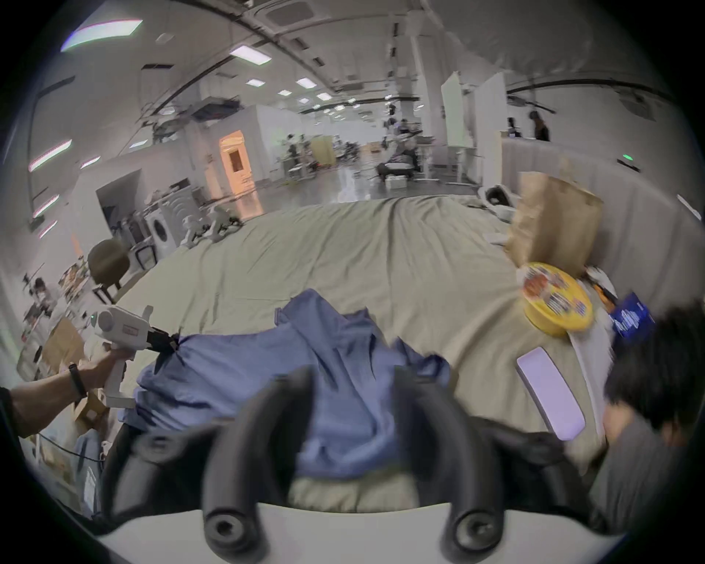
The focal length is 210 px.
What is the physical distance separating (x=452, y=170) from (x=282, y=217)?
484.5cm

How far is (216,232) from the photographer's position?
2.980ft

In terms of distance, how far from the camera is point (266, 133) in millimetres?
5345

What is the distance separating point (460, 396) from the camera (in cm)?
24.5

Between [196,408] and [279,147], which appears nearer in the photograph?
[196,408]

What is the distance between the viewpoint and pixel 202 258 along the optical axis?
77.6 centimetres

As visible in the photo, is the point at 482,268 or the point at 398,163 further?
the point at 398,163

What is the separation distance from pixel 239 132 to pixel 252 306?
7.756 m

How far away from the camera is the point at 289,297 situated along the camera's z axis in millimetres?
473

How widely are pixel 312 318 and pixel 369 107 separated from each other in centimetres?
738.8

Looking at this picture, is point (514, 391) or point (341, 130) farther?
point (341, 130)

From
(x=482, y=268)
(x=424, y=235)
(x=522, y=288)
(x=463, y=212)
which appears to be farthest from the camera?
(x=463, y=212)

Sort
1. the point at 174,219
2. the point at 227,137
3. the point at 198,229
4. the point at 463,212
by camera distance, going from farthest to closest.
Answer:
the point at 227,137 > the point at 174,219 > the point at 198,229 > the point at 463,212

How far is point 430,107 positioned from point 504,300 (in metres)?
5.884

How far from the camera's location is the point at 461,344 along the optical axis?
31.1cm

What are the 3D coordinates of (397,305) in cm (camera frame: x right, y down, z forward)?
(9.0, 4.6, 41.0)

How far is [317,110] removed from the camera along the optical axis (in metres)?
5.311

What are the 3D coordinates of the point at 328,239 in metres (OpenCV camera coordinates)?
(-0.081, -0.144, 0.697)

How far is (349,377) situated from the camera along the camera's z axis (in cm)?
29.7

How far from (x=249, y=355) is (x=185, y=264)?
2.427 feet

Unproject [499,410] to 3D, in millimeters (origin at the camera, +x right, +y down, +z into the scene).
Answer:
(208, 181, 210)

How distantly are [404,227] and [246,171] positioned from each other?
24.504 ft

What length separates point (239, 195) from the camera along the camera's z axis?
18.637 ft
